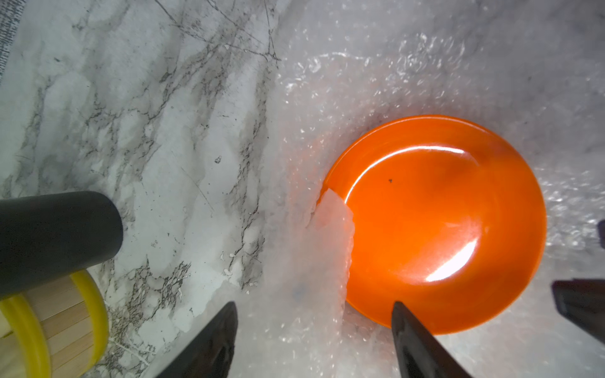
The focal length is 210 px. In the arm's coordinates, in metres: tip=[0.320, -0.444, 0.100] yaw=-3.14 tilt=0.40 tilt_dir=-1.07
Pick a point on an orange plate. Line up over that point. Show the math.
Orange plate: at (438, 188)
Spot straight below the gripper: (329, 242)
Offset right in the picture ≈ 0.077 m
Offset up in the picture ≈ 0.047 m
Picture right, in the arm's axes = (cos(yaw), sin(yaw)) = (cos(-3.14), sin(-3.14)) = (-1.000, -0.002)
Picture up, in the arm's axes = (-sin(yaw), cos(yaw)) = (0.002, -1.000)
Move = offset right · picture right + offset up · picture up = 0.077 · (-1.000, -0.002) + 0.047 · (0.002, -1.000) = (-0.077, -0.047) m
New position = tip + move = (0.320, -0.444) + (-0.077, -0.047) = (0.243, -0.491) m
Length of the move = √((-0.077)² + (-0.047)²) = 0.090 m
Already lined up (within 0.02 m)? 0.090 ≥ 0.02, so no
